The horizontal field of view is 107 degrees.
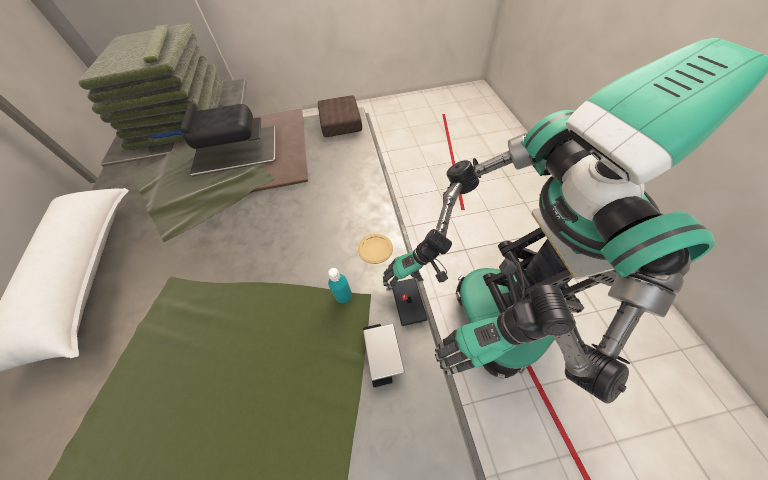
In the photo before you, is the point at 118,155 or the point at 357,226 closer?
the point at 357,226

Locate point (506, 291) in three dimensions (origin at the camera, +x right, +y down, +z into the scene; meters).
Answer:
(0.665, 0.280, 1.562)

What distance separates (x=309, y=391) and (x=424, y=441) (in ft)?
1.163

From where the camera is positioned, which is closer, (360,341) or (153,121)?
(360,341)

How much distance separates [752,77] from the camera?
50.1cm

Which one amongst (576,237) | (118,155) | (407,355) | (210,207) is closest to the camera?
(576,237)

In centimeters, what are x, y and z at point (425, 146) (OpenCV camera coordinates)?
(38.9, -87.7, 269.9)

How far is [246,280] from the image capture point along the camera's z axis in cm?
109.5

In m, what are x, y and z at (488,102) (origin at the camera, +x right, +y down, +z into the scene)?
(1.110, -1.460, 3.055)

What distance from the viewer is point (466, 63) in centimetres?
313.7

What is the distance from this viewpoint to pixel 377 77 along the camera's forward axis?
306.1cm

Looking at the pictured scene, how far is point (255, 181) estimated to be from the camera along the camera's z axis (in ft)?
4.525

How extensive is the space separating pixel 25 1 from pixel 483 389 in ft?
12.697

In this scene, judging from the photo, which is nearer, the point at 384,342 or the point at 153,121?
the point at 384,342

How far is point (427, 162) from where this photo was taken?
2571mm

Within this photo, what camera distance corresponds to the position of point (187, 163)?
4.872 ft

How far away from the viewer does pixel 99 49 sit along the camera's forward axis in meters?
2.240

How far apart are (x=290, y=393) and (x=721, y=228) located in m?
2.091

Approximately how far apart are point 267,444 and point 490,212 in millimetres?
1974

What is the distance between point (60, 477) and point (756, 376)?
9.065 ft

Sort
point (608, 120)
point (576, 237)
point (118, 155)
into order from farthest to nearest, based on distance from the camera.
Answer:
point (118, 155), point (576, 237), point (608, 120)

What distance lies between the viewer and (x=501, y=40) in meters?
2.854

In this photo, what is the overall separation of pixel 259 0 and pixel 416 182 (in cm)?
197.6
